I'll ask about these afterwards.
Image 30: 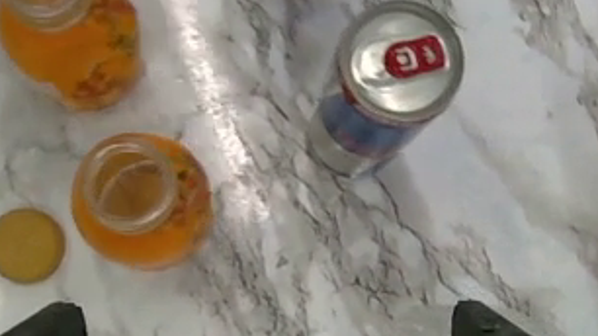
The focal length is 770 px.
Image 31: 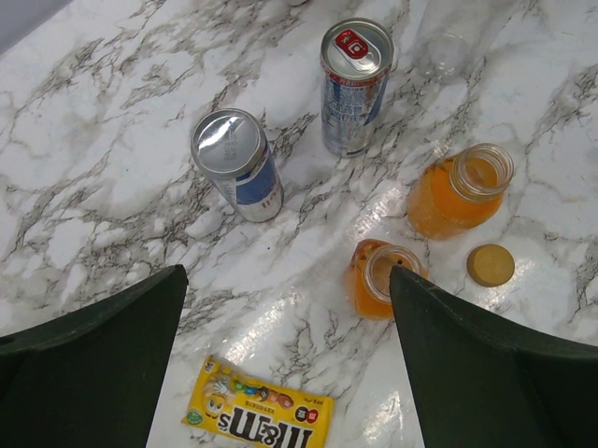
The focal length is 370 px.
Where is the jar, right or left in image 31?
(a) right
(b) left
(a)

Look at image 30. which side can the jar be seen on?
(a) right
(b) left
(b)

